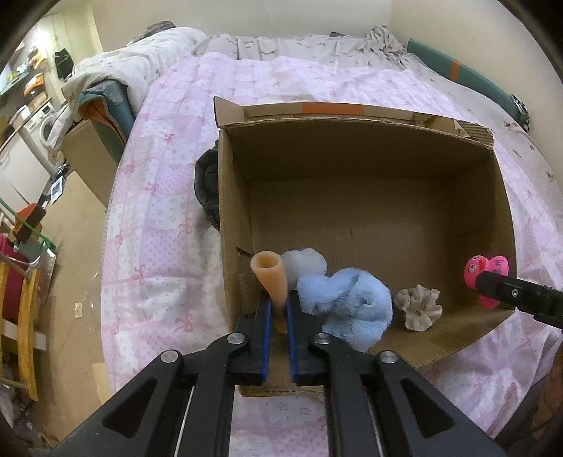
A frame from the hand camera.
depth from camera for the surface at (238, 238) It's 15.6 cm away.
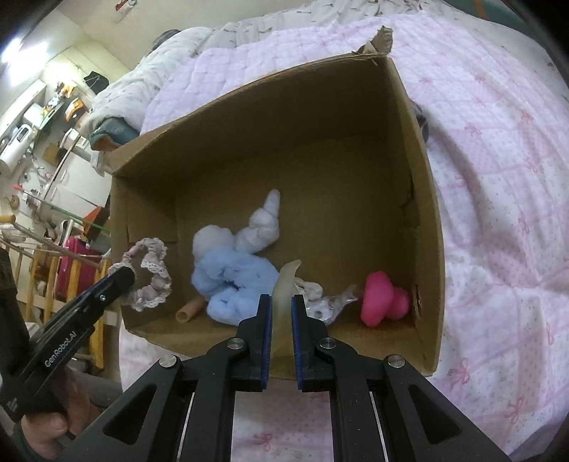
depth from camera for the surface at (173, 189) It's 27.3 cm away.
